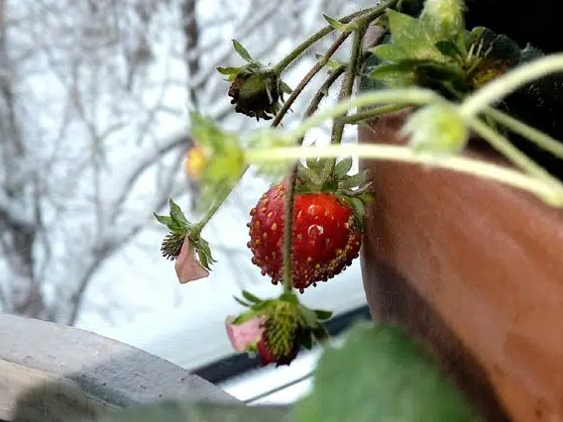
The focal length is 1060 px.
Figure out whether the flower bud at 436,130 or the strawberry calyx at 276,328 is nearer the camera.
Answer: flower bud
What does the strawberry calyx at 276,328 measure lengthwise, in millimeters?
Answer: 17
